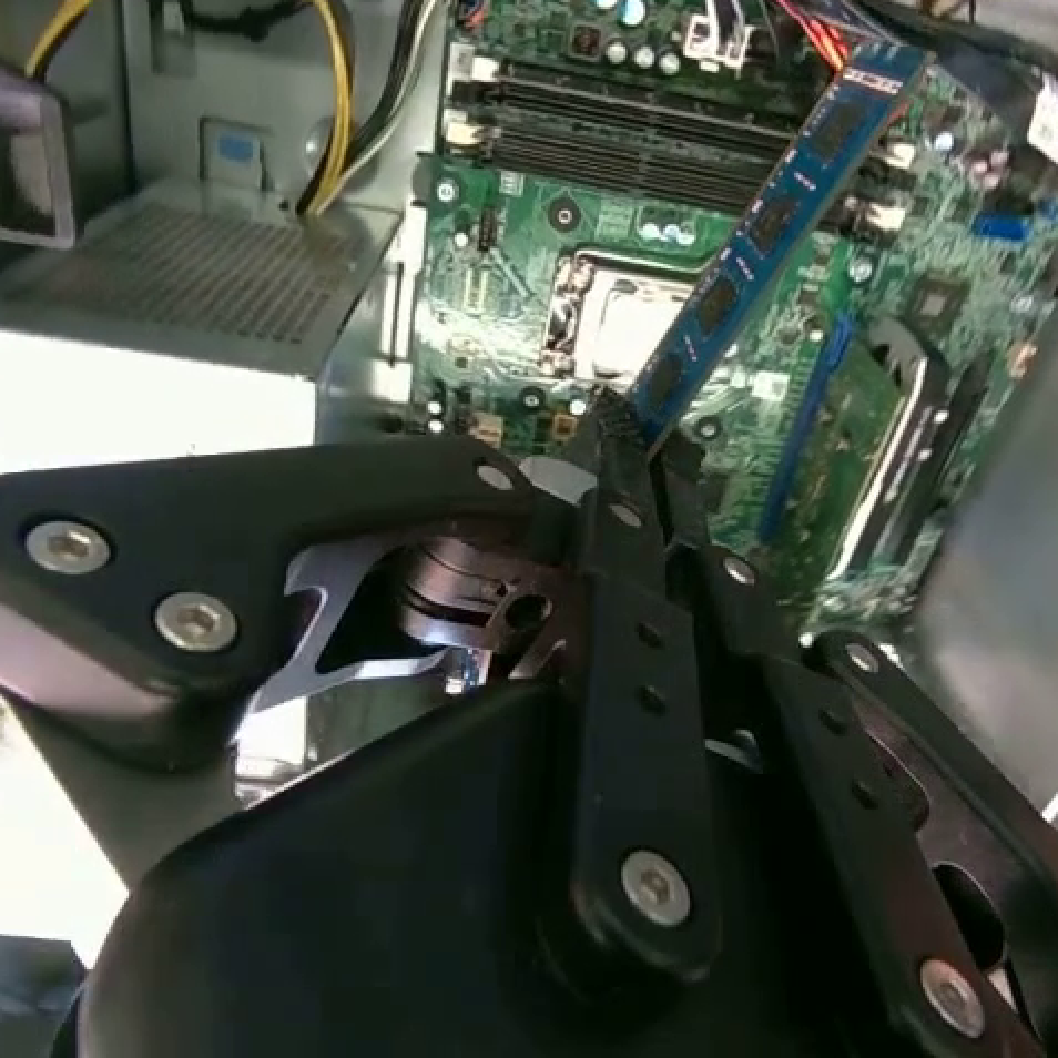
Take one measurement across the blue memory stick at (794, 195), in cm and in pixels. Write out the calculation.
Actual size ≈ 7.5 cm
Edge pixels: (639, 415), (900, 46)
Size in pixels = √((900 − 639)² + (415 − 46)²) = 452 px
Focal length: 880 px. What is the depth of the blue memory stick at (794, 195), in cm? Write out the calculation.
Distance = focal length × actual size ÷ size in pixels = 880 × 7.5 ÷ 452 = 14.6 cm
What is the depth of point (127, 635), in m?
0.068
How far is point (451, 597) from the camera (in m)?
0.110
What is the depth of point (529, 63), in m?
0.286
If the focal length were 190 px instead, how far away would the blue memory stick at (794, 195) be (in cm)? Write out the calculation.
Distance = focal length × actual size ÷ size in pixels = 190 × 7.5 ÷ 452 = 3.2 cm
